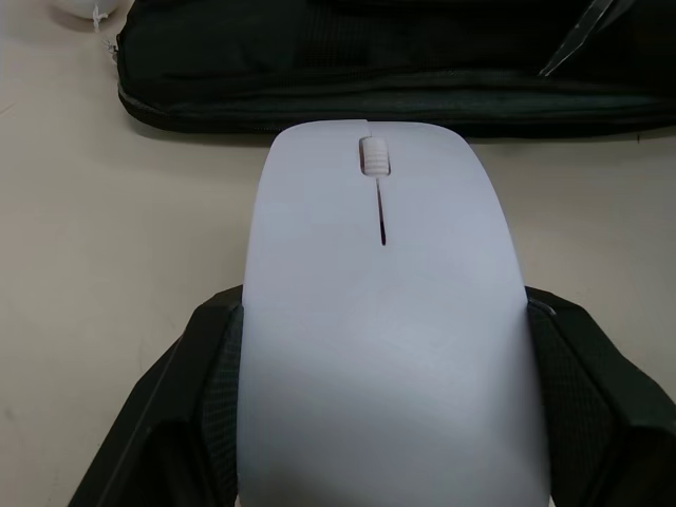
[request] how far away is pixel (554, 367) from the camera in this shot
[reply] about 2.8 in
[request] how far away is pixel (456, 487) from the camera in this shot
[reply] about 2.6 in
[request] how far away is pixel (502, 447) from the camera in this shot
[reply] about 2.7 in
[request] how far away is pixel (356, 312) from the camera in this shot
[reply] about 2.9 in
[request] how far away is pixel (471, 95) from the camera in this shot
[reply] about 7.9 in
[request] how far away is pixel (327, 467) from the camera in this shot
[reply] about 2.6 in
